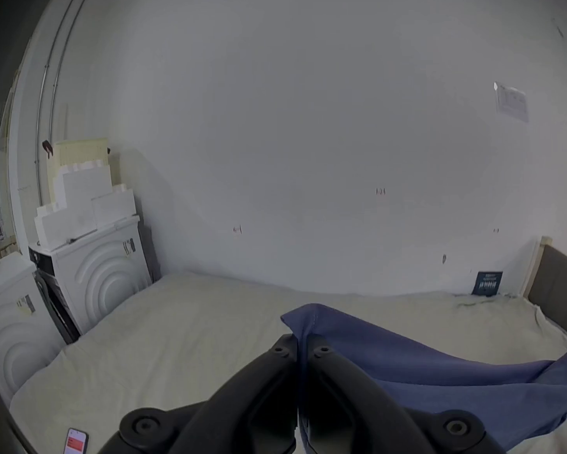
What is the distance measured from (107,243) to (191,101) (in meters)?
0.810

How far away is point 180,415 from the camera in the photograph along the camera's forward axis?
0.158 ft

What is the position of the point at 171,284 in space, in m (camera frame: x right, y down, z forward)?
(-0.584, 0.287, 1.025)

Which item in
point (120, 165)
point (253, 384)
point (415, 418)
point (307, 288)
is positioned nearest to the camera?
point (415, 418)

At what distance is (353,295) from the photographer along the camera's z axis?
929mm

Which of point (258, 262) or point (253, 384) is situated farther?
point (258, 262)

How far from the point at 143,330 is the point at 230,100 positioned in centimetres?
102.5

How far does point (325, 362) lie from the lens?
0.075 metres

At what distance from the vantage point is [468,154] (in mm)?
677

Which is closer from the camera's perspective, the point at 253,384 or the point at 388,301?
the point at 253,384

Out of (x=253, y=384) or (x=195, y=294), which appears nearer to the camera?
(x=253, y=384)

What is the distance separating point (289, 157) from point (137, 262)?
1000 mm

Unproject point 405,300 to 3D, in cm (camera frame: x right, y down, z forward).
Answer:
(53.8, 32.2, 84.1)

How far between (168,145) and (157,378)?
41.89 inches

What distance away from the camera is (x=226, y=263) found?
112.8 cm

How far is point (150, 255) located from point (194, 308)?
2.285 feet

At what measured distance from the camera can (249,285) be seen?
104.8 centimetres

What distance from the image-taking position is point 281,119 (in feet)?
2.827

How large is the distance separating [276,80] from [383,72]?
444mm

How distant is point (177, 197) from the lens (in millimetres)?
1110

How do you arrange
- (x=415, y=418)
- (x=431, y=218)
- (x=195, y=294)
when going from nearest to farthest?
(x=415, y=418), (x=431, y=218), (x=195, y=294)

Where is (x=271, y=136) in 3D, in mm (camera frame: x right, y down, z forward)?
(-57, -385, 894)

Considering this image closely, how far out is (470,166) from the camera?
0.687 meters
